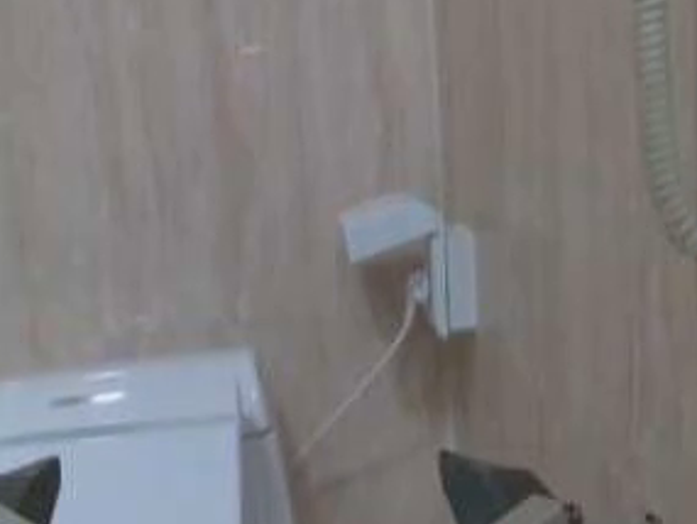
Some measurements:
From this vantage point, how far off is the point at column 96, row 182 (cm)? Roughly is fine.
97 cm

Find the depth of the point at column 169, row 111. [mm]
973 mm

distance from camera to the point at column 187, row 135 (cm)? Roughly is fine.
98 cm

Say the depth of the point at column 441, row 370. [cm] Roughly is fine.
106 cm

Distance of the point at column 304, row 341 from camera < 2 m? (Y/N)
Y

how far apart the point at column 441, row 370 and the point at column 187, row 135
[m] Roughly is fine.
0.40 m

